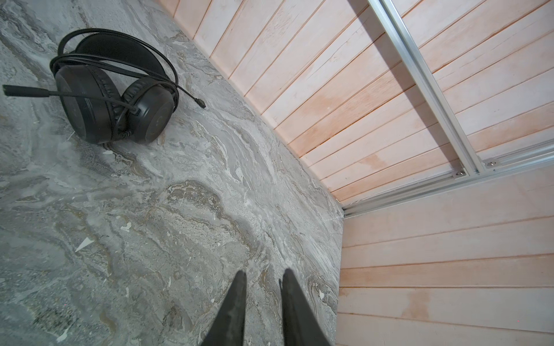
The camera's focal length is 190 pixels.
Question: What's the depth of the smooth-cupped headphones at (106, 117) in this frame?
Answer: In camera coordinates, the smooth-cupped headphones at (106, 117) has a depth of 258 millimetres.

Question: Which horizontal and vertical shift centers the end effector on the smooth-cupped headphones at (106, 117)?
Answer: You point straight at the smooth-cupped headphones at (106, 117) after moving 205 millimetres left and 29 millimetres up.

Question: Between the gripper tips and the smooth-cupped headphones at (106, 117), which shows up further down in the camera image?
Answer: The gripper tips are further down in the camera image.

